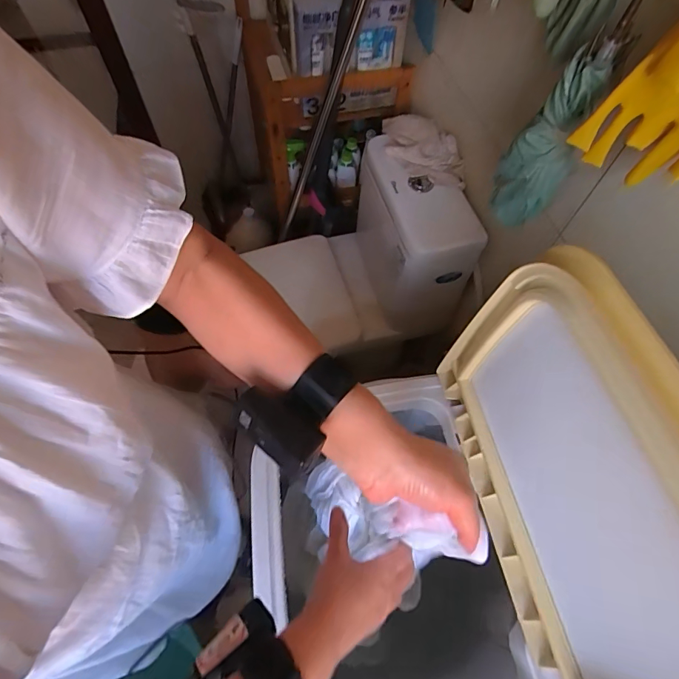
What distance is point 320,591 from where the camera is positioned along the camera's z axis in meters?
0.397

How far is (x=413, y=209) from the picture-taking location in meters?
0.875

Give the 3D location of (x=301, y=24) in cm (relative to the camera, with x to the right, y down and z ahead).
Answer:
(-7.6, -64.2, 82.3)

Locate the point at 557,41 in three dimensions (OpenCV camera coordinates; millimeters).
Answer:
(296, -405, 543)

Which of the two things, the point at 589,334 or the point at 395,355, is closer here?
the point at 589,334

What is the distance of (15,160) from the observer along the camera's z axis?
0.581ft

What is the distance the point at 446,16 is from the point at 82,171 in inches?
34.30

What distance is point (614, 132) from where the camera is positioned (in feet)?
1.363

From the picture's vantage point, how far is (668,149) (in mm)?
413

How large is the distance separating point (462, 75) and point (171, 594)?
113.0 centimetres

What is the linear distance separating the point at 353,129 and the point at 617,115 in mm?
946

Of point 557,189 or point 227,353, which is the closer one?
point 227,353

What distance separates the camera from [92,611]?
38.8cm

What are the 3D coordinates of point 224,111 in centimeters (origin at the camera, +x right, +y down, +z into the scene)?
(-38.2, -76.7, 137.4)

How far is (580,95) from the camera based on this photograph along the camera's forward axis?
0.434 m

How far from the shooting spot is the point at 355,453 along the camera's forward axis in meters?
0.325

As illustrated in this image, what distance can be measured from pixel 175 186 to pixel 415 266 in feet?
2.157

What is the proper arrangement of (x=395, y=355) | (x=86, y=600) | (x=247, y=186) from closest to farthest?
(x=86, y=600) < (x=395, y=355) < (x=247, y=186)

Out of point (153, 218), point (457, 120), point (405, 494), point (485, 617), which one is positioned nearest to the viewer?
point (153, 218)

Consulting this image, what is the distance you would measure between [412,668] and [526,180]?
2.510 feet

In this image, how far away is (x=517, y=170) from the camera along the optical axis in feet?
1.732

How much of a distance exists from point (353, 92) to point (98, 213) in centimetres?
95.1

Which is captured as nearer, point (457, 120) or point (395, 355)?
point (457, 120)
